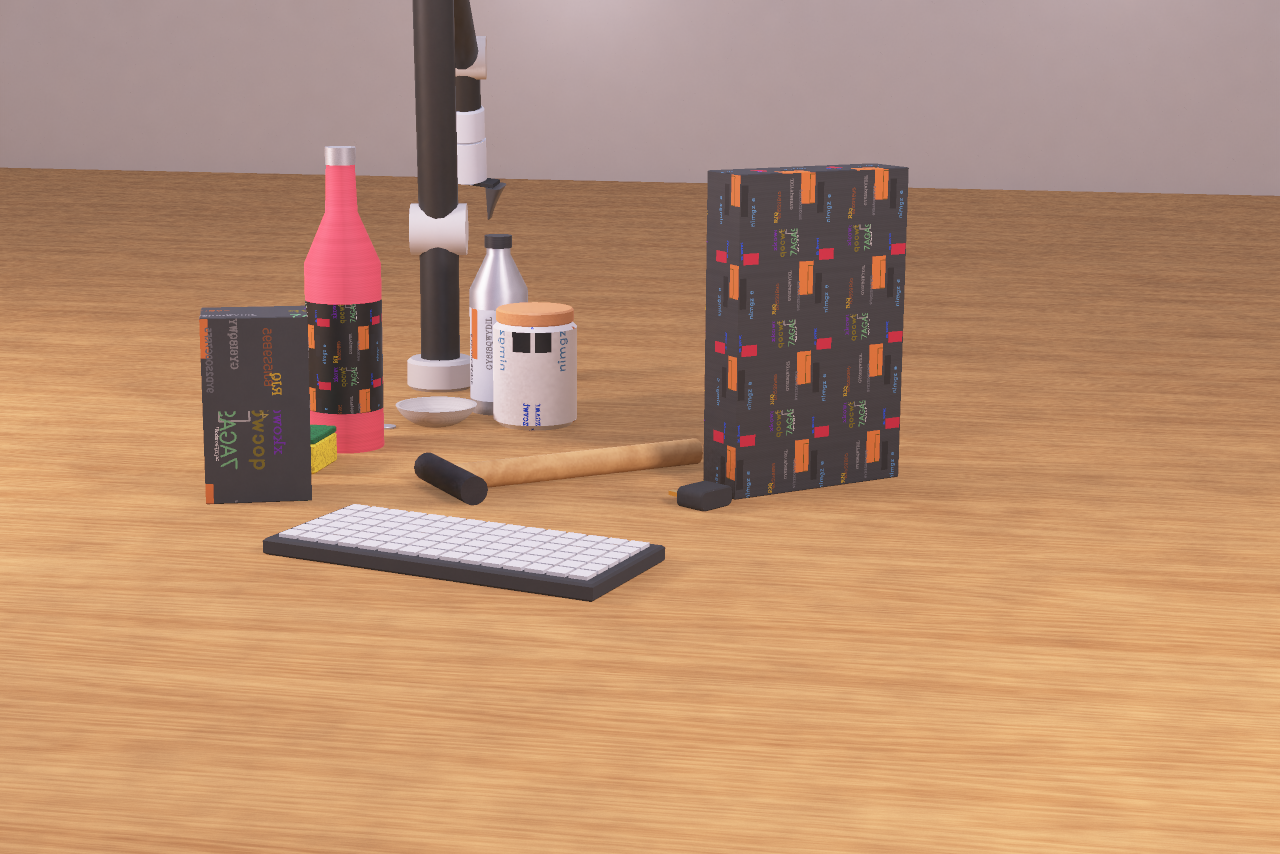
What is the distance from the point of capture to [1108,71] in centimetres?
486.1

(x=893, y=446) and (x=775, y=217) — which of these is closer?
(x=775, y=217)

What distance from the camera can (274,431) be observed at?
182.2cm

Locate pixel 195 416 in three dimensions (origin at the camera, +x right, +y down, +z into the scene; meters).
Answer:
(-0.481, -0.011, 2.207)

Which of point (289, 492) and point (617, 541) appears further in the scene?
point (289, 492)

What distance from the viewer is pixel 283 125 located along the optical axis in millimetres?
5222

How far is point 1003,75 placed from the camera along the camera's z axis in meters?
4.903

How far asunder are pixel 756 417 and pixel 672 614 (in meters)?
0.382

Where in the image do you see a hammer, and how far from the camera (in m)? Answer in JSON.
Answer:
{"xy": [551, 467], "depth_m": 1.908}

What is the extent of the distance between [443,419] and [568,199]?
8.344ft

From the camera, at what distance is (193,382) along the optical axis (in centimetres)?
240.1

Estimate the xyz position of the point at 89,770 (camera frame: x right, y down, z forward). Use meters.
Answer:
(-0.323, 0.202, 1.196)

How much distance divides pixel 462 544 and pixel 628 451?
34.6 centimetres

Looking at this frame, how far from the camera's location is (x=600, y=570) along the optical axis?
1564mm

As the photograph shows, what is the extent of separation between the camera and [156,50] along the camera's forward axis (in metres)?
5.238

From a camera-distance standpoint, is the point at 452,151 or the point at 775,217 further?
the point at 452,151

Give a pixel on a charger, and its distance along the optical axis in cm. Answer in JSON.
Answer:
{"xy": [703, 495], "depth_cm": 180.6}

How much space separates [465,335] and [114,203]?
77.86 inches

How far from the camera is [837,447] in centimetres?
190.6
